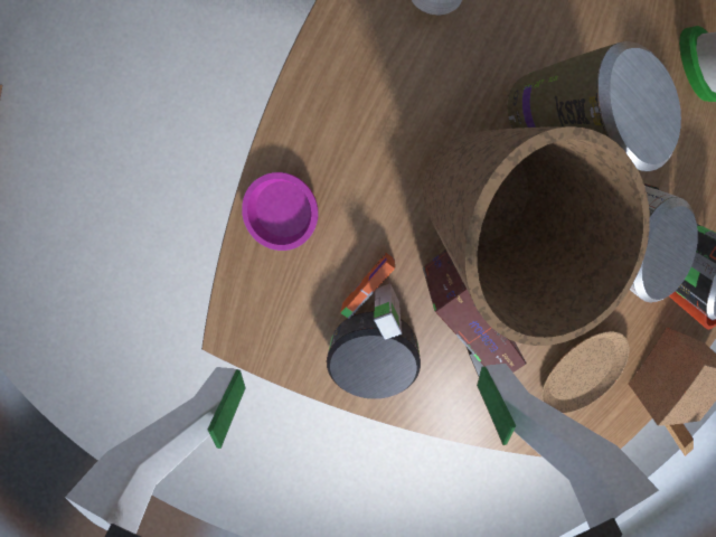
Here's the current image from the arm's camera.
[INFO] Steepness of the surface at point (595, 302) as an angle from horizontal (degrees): 90
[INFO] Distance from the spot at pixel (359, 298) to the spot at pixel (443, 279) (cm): 7
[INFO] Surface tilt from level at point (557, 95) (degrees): 90
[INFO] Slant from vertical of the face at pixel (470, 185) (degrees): 0
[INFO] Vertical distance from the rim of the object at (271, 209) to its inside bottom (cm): 1
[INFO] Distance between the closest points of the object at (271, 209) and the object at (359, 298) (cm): 6
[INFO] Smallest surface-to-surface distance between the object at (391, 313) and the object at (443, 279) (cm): 3
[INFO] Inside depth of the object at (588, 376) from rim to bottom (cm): 1
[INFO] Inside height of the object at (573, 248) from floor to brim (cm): 13
